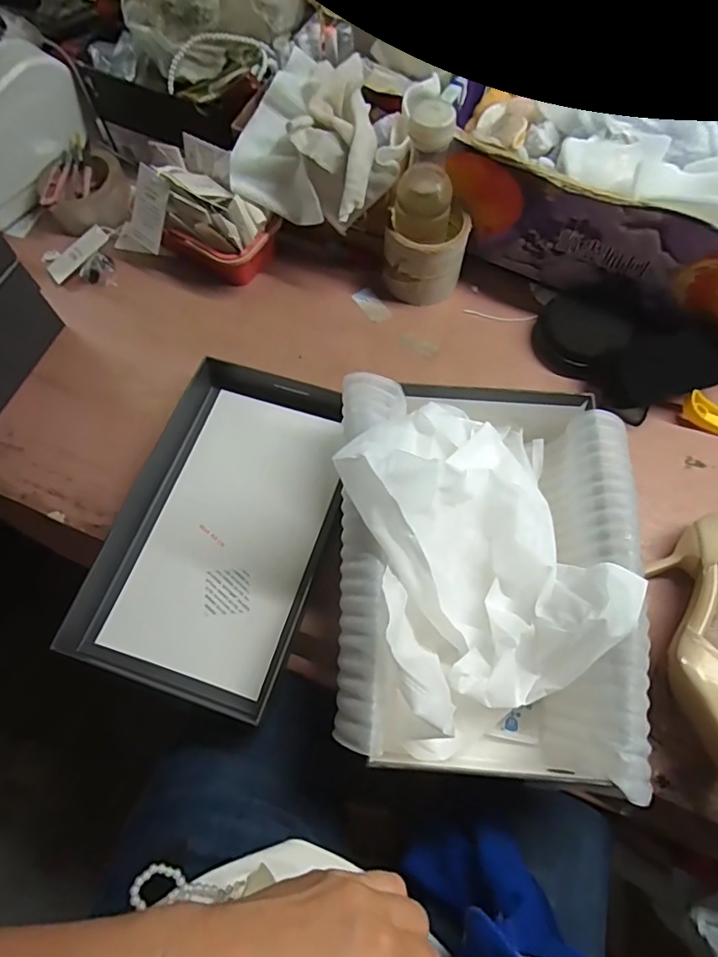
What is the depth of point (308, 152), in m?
0.497
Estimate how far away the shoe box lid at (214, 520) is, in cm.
49.7
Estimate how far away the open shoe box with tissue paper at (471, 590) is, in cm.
41.9
